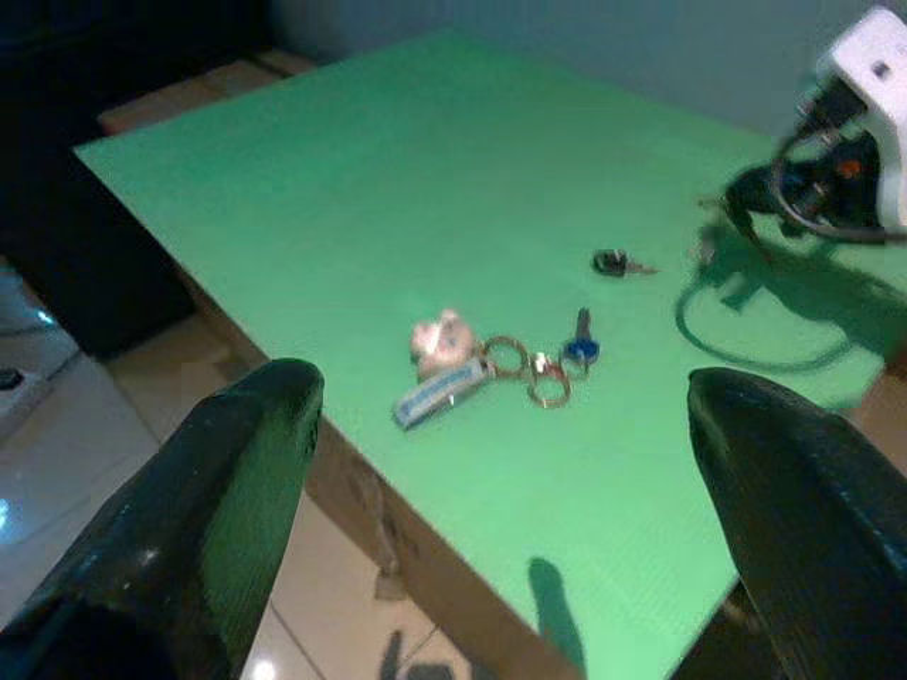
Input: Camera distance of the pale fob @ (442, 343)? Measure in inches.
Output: 12.5 inches
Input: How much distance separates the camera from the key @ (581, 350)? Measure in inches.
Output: 13.2 inches
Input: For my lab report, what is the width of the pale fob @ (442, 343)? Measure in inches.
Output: 1.4 inches
